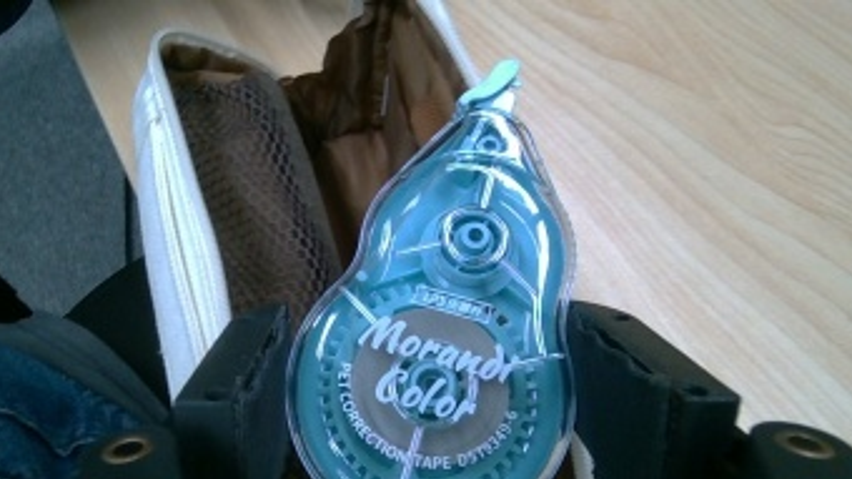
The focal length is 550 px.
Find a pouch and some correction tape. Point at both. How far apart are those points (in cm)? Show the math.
Pouch: at (271, 151), depth ≈ 19.1 cm
Correction tape: at (429, 382), depth ≈ 8.9 cm
Gap in the image plane ≈ 8.0 cm
Depth gap = 19.1 − 8.9 = 10.2 cm
Total distance = √(gap in the image plane² + depth gap²) = √(8.0² + 10.2²) = 13.0 cm
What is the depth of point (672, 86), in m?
0.263
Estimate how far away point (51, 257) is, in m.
1.045
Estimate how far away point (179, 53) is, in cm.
19.8
